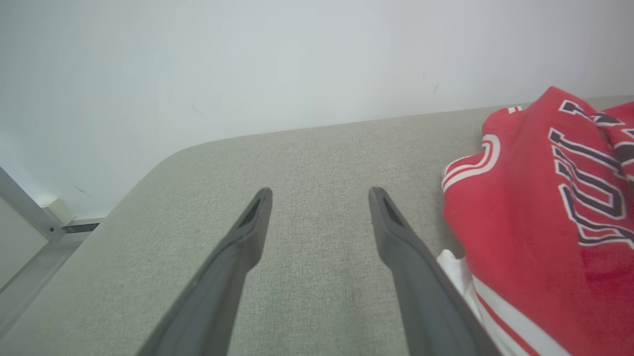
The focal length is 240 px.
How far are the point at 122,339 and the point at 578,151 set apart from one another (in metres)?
0.377

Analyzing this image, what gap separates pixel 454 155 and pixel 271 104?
1.440 ft

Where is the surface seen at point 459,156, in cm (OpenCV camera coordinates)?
(17.4, -3.9, 29.2)

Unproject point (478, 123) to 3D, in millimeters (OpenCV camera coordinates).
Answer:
(249, -100, 364)

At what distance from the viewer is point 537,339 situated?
120mm

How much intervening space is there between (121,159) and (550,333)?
2.887ft

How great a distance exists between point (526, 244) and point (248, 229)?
17.1cm

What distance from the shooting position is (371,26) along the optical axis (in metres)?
0.504

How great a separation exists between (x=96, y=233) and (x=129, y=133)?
43.2 centimetres

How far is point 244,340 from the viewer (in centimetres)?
17.0

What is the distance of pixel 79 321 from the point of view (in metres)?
0.198

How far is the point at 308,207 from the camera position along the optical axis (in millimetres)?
256

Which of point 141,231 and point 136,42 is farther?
point 136,42

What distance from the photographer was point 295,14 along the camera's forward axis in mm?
490

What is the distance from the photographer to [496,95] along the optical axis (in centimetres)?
58.7

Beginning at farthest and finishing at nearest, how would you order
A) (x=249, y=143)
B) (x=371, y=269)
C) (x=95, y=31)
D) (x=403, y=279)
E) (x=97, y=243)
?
(x=95, y=31) → (x=249, y=143) → (x=97, y=243) → (x=371, y=269) → (x=403, y=279)

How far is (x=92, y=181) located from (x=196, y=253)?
735 mm

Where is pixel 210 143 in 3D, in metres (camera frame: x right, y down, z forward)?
(-0.212, -0.091, 0.481)

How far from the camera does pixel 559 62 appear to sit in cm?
54.5

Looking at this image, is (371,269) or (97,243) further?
(97,243)

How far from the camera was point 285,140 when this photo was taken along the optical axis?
406 millimetres

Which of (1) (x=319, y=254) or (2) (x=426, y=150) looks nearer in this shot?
(1) (x=319, y=254)

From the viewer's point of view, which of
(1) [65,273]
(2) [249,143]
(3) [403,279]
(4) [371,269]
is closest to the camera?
(3) [403,279]
